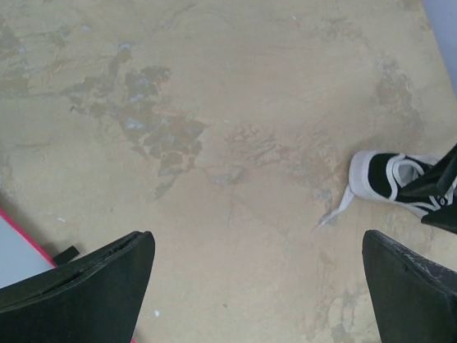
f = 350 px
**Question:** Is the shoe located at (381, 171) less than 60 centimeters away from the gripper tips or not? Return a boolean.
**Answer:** true

